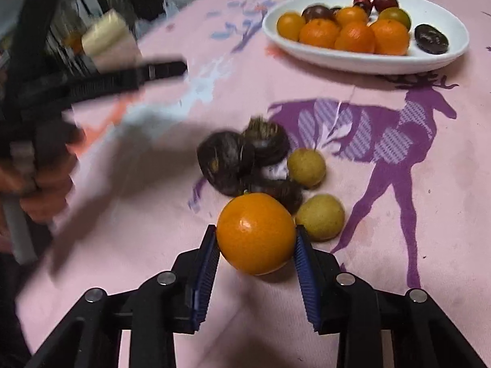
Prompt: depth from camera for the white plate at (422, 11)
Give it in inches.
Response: 9.5 inches

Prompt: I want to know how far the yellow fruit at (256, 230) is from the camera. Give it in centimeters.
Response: 10.5 centimeters

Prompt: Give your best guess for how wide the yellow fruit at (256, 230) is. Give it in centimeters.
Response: 3.6 centimeters

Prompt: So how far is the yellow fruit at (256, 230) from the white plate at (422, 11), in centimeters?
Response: 37.1 centimeters

